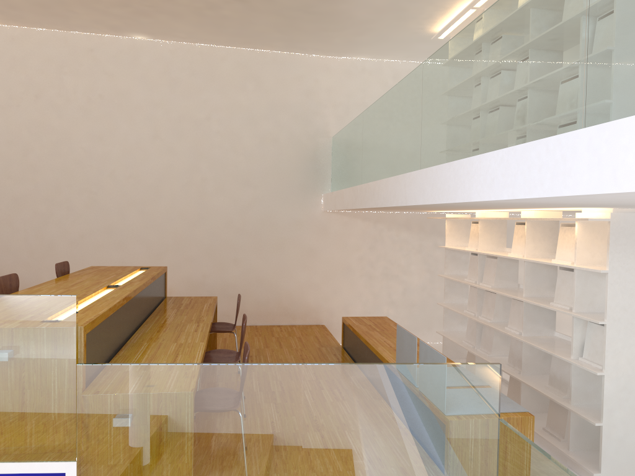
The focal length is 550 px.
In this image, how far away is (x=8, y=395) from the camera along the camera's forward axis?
251 centimetres

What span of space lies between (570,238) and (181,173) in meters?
4.84

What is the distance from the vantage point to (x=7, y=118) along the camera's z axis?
681 centimetres

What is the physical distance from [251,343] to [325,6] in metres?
3.75

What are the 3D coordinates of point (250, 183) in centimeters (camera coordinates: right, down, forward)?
(-89, -73, 727)

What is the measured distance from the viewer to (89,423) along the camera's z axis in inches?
99.8

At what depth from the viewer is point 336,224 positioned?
7.46 m

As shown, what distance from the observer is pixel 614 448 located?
3.56 metres

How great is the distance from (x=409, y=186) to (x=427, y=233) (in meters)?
4.08

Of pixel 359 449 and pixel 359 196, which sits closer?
pixel 359 449

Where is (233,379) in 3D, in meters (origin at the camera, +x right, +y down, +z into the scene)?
(-0.39, 0.66, 2.57)

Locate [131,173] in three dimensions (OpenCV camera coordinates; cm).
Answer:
(-238, -82, 705)

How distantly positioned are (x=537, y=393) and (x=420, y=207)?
6.33 feet

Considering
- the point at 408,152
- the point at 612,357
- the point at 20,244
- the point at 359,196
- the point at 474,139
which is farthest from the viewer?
the point at 20,244

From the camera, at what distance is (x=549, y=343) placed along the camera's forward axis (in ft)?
14.3

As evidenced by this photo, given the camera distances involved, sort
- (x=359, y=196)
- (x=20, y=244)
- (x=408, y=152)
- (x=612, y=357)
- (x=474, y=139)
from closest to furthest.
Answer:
(x=474, y=139) → (x=612, y=357) → (x=408, y=152) → (x=359, y=196) → (x=20, y=244)

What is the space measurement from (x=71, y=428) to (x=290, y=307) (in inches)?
195

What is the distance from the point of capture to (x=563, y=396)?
13.2 feet

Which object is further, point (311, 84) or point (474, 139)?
point (311, 84)

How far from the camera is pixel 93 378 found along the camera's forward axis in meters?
2.53

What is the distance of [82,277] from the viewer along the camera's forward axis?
4657 mm

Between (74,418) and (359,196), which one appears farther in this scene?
(359,196)

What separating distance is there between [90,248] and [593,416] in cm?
589
